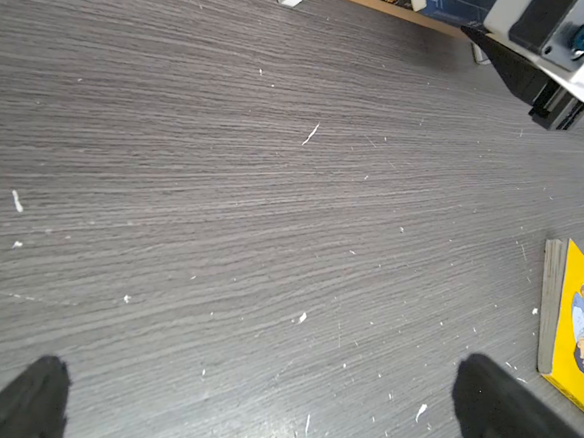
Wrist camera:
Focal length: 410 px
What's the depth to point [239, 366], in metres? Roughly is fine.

0.25

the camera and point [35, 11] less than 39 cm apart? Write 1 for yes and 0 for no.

1

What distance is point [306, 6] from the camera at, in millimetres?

298

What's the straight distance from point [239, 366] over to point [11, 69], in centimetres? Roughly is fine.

19

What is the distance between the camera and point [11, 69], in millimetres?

174

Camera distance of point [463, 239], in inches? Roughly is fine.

16

